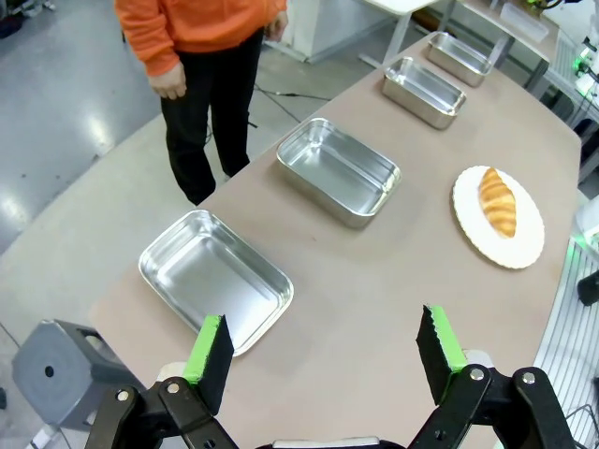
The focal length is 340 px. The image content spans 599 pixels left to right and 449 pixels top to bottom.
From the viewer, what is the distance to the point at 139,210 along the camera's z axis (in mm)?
1509

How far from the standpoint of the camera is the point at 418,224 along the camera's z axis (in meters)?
0.550

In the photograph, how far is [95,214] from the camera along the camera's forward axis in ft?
4.814

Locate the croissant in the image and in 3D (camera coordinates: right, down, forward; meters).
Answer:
(496, 200), at (0.361, -0.053, 0.548)

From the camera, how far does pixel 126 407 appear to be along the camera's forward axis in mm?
81

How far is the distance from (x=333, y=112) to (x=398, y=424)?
1.854ft

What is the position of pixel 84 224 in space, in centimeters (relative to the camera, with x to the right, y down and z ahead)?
(-105.3, -2.7, 143.7)

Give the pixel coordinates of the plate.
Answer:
(524, 255)

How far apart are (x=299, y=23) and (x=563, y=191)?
1914 millimetres

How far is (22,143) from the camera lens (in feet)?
5.270

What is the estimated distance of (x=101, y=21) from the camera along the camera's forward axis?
2301mm

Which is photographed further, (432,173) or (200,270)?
(432,173)

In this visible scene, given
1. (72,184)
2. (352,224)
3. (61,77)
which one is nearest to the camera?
(352,224)

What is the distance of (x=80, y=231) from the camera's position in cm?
141.8

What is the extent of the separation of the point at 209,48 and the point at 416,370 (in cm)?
81.3

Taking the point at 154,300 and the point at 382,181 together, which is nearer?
the point at 154,300

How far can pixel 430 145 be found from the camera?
646 millimetres

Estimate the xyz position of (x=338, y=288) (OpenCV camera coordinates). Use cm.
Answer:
(5.6, 8.5, 48.2)

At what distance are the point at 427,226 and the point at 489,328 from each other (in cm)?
20.2
